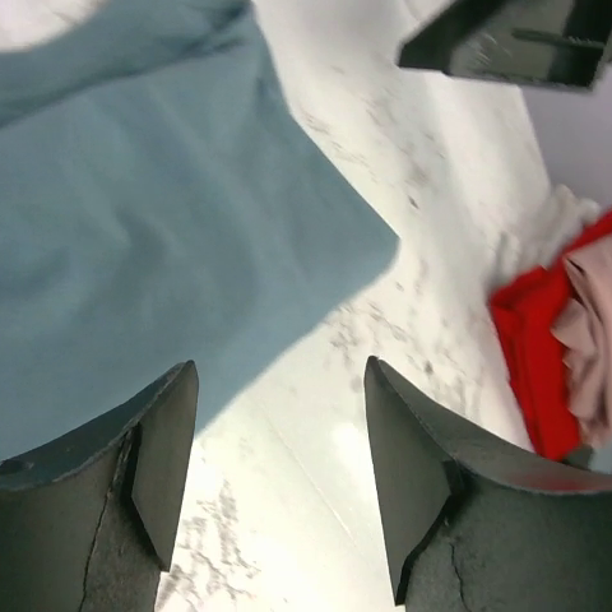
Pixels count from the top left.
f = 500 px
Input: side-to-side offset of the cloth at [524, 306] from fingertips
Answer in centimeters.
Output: Right: 24.1 centimeters.
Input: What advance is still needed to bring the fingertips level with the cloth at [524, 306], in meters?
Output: 0.235 meters.
